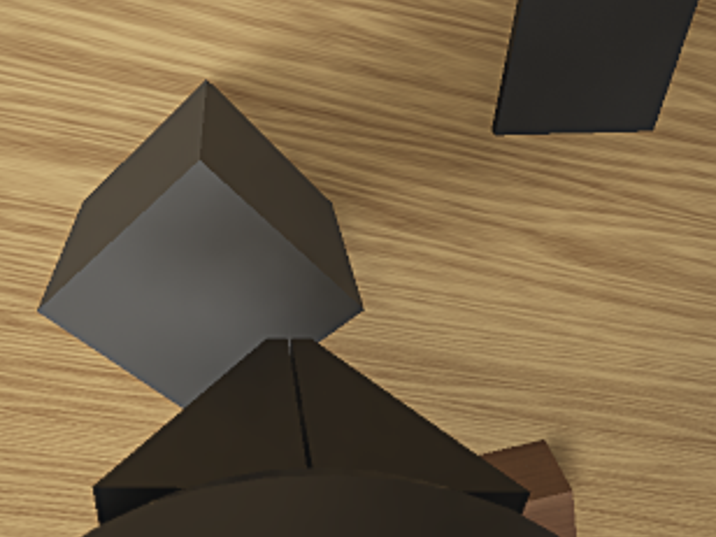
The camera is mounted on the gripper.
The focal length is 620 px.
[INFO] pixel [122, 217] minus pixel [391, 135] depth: -5 cm
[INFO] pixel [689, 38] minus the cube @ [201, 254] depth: 6 cm
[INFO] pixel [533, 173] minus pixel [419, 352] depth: -4 cm
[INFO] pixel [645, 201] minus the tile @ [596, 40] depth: 4 cm
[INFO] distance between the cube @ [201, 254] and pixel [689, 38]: 16 cm
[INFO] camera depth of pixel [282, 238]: 14 cm
